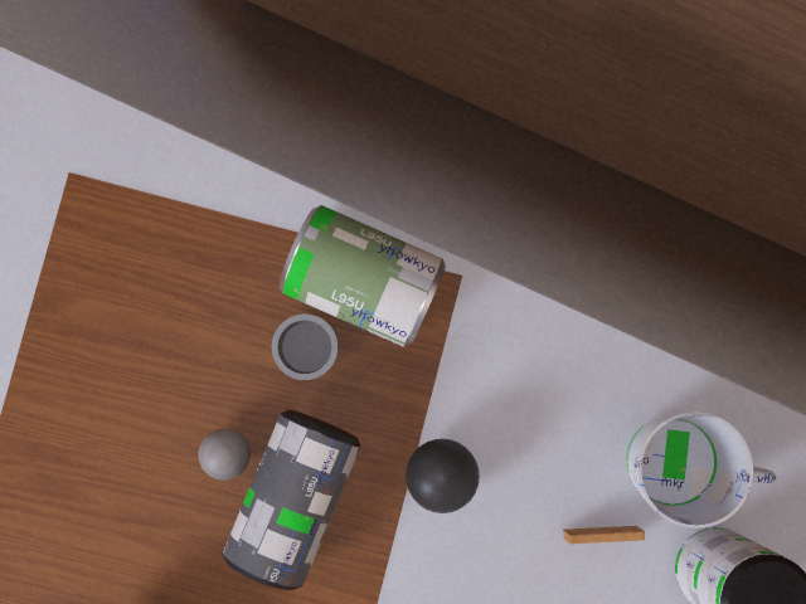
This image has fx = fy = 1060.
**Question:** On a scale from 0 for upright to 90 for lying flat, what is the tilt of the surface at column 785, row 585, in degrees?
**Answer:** 90

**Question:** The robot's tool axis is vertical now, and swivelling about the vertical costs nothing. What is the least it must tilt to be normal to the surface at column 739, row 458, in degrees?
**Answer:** 85

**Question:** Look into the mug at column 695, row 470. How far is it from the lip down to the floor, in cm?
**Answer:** 6.4

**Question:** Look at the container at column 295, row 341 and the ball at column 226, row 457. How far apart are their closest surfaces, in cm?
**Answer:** 5.9

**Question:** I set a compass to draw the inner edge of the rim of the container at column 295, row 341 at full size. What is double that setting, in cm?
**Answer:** 4.1

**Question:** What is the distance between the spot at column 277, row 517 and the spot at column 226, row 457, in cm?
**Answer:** 6.5

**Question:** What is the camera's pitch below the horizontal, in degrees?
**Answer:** 87

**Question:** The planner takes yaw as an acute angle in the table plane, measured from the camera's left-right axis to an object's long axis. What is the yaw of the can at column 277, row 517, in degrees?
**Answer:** 68

